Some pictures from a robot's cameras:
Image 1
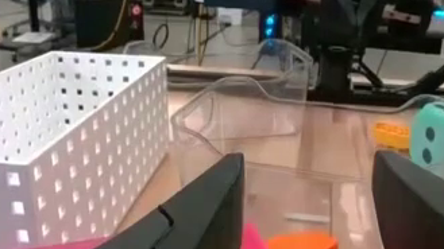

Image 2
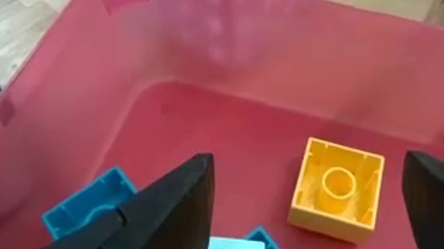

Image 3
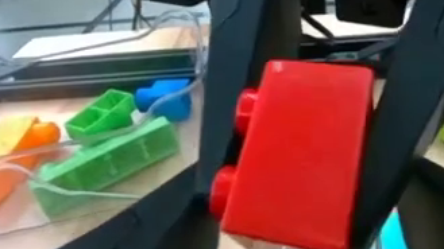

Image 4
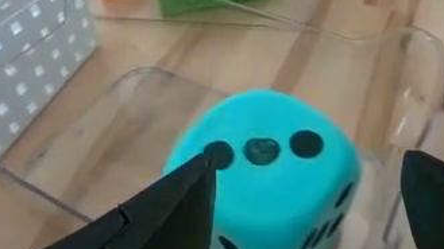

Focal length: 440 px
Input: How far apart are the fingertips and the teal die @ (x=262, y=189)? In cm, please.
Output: 9.2 centimeters
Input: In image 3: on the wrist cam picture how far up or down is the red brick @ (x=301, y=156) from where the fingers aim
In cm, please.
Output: Up by 2.2 centimeters
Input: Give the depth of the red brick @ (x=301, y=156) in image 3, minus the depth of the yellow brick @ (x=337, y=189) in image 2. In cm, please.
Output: -10.6 centimeters
